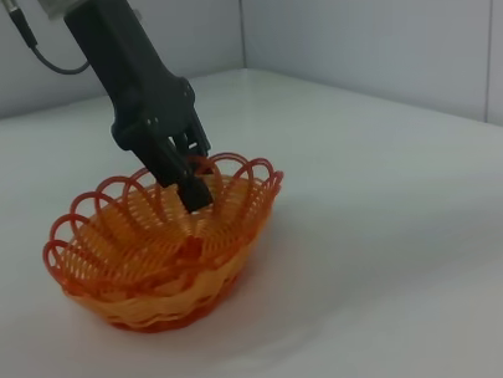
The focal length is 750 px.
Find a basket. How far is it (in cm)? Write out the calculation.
Location: (152, 265)
Opposite edges: (50, 271), (261, 229)
Size in the image = sqrt((261 - 50)^2 + (271 - 229)^2) = 215 px
Actual size: about 11.7 cm
Distance from the camera = focal length * actual size / size in the image = 750 * 11.7 / 215 = 40.8 cm
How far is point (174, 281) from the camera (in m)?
0.38
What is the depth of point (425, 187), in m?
0.53
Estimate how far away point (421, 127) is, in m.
0.66
